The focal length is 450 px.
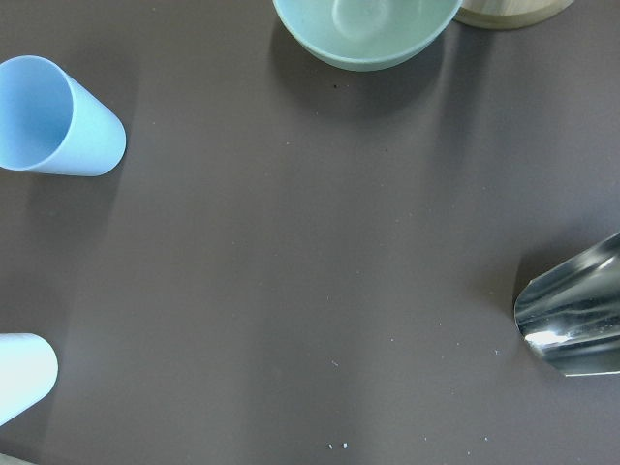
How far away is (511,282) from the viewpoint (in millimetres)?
330

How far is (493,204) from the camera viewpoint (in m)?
0.335

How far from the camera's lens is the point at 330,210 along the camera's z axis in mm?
349

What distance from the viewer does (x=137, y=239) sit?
367mm

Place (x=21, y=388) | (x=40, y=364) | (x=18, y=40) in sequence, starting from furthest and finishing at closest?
(x=18, y=40) > (x=40, y=364) > (x=21, y=388)

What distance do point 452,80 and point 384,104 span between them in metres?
0.055

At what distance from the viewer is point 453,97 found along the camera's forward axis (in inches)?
13.49

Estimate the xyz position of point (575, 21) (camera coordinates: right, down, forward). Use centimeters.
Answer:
(19.9, -15.7, 33.5)

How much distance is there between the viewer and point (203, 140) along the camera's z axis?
365 millimetres

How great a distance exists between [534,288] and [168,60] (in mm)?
336

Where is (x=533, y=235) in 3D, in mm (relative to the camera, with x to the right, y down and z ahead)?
(164, 4, 330)

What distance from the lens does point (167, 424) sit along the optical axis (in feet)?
1.162

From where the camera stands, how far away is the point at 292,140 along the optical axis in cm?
35.6

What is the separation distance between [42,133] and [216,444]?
27.7 centimetres

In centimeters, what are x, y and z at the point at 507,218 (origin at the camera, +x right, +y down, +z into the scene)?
(14.6, -0.9, 33.3)

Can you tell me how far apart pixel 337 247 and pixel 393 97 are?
125mm

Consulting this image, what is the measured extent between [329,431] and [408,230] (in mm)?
164

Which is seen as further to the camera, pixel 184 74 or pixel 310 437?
pixel 184 74

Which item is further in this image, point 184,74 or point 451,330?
point 184,74

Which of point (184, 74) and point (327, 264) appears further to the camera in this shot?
point (184, 74)

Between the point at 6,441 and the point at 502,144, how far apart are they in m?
0.465

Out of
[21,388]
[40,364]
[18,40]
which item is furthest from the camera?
[18,40]

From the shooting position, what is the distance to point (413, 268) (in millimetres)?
339
